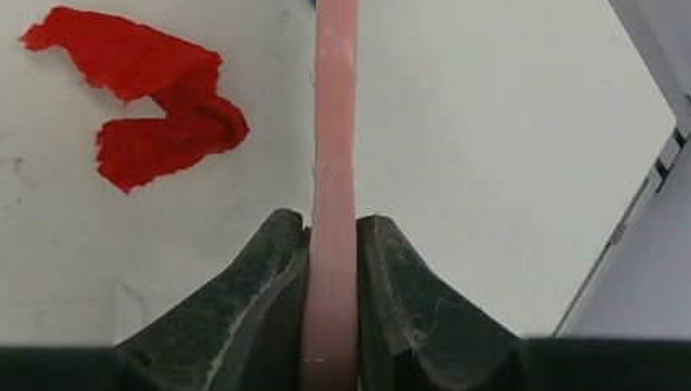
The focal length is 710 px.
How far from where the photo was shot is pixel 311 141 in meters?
0.334

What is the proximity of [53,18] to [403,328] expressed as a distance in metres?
0.203

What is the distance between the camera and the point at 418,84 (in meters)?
0.365

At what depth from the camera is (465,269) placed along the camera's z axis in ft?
1.340

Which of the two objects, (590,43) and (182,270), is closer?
(182,270)

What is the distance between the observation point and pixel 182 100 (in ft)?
0.921

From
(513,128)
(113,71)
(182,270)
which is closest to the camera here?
(113,71)

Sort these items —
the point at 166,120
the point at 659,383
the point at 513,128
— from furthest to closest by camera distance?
the point at 513,128 > the point at 166,120 > the point at 659,383

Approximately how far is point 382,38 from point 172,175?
124 mm

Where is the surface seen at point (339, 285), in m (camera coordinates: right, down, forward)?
(-0.001, 0.015, 0.121)

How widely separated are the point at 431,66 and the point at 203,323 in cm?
29.9

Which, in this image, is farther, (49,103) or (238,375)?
(49,103)

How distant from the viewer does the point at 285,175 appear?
1.090ft

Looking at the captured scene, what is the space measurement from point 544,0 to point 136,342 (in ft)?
1.231

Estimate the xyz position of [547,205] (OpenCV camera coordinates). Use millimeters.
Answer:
(124, 5, 438)

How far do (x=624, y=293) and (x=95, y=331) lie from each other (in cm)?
36.8

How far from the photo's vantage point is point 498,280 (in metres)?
0.425

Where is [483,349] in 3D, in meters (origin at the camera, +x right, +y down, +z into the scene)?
(0.015, 0.016, 0.078)

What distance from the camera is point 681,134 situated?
1.741ft

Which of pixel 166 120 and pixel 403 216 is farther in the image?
pixel 403 216

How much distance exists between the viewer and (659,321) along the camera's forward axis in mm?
484

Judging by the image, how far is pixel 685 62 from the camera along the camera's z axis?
0.487 meters

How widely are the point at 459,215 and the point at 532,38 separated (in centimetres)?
11.1
